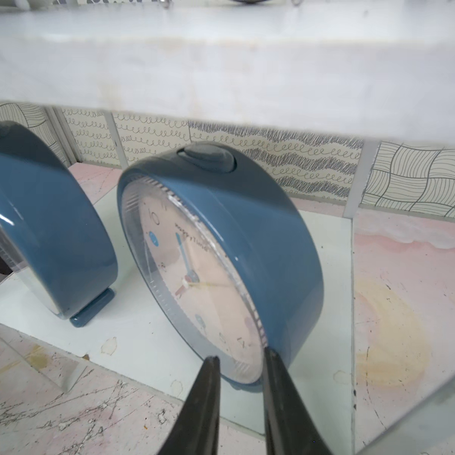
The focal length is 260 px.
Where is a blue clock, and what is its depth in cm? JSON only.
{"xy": [220, 242], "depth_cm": 8.8}
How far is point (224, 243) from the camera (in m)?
0.088
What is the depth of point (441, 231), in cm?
48.8
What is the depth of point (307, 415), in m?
0.065
